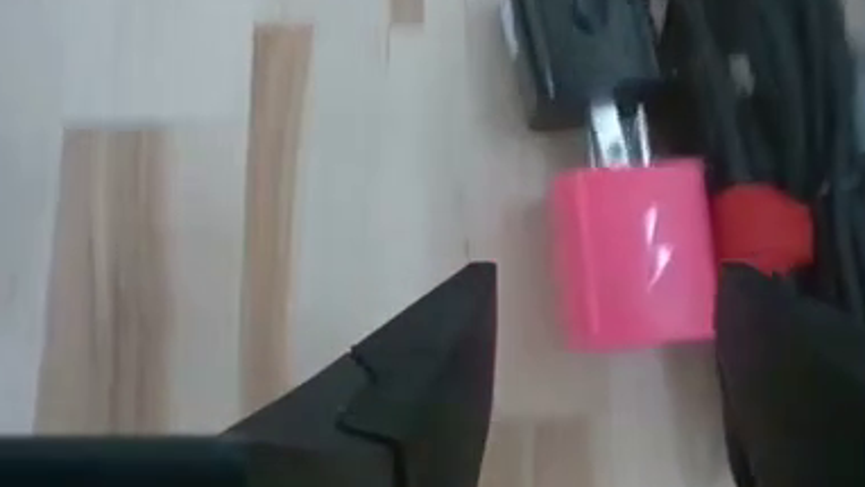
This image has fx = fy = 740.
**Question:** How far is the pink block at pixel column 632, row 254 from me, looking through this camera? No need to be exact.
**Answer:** ~6 inches

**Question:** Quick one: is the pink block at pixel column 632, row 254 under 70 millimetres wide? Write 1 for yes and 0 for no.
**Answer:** 1

